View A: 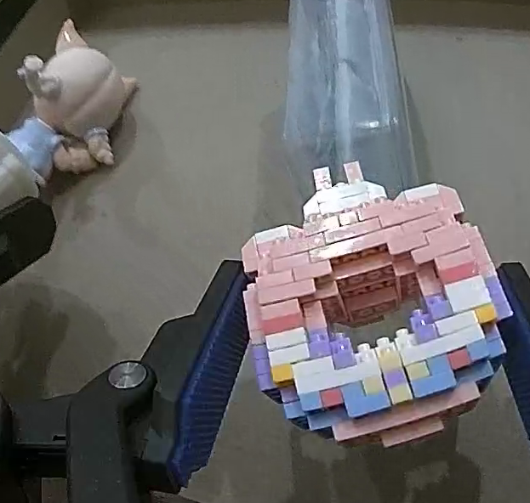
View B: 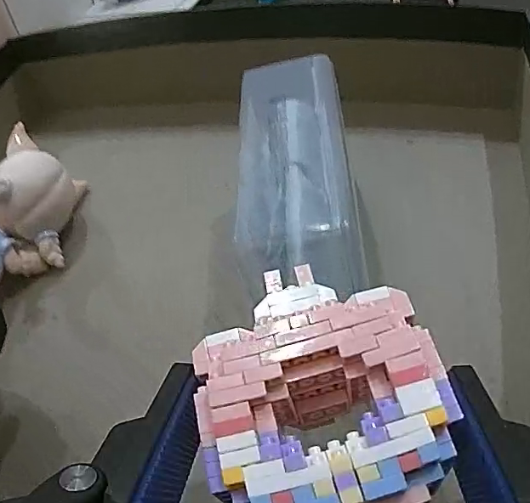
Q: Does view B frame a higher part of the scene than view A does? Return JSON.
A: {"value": "yes"}
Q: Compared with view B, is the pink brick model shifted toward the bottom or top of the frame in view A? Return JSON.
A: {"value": "top"}
